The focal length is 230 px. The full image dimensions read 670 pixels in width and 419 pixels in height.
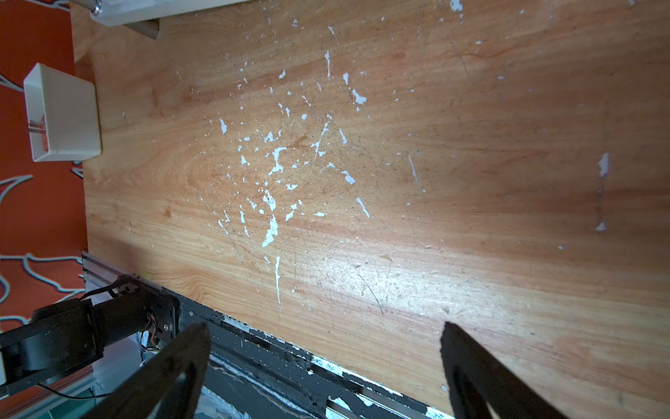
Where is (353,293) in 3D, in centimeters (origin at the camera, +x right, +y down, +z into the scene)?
(2.4, 7.7, 21.9)

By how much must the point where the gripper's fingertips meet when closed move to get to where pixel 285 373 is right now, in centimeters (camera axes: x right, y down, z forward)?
(-5.0, 13.1, 17.5)

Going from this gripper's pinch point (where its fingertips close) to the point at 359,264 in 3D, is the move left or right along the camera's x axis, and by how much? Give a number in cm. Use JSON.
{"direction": "right", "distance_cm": 2.9}

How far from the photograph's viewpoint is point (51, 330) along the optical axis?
29.6 cm

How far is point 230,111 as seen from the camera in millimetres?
284

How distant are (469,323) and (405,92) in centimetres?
17.1

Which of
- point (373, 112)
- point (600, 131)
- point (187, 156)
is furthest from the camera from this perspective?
point (187, 156)

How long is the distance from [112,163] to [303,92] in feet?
1.495

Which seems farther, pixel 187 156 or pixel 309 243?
pixel 187 156

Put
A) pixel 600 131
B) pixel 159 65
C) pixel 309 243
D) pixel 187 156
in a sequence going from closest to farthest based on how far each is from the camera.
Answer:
pixel 600 131 < pixel 309 243 < pixel 187 156 < pixel 159 65

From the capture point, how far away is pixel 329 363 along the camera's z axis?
24.0 cm

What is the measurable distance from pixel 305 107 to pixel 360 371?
0.792 feet

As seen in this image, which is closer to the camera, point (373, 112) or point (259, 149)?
point (373, 112)

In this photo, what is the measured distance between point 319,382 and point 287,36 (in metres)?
0.335

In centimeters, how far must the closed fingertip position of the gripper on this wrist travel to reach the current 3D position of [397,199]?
12.6

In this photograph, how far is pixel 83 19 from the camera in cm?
48.0

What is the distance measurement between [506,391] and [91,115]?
2.233 ft

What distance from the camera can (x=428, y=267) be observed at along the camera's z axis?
0.185 metres

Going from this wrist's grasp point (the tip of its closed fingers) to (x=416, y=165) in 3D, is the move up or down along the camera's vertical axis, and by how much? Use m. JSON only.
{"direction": "up", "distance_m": 0.079}

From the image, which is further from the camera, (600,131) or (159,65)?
(159,65)

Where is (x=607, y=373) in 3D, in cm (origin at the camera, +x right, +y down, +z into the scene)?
(16.7, 9.4, 14.0)

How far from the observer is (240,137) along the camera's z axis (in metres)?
0.279

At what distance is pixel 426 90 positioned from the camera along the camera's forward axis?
0.583 feet

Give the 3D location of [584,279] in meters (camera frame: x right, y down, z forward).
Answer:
(0.156, 0.042, 0.142)

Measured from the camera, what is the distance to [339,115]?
0.214 m

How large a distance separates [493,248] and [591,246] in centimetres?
4.8

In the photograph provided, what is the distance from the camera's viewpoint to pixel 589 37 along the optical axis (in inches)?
5.30
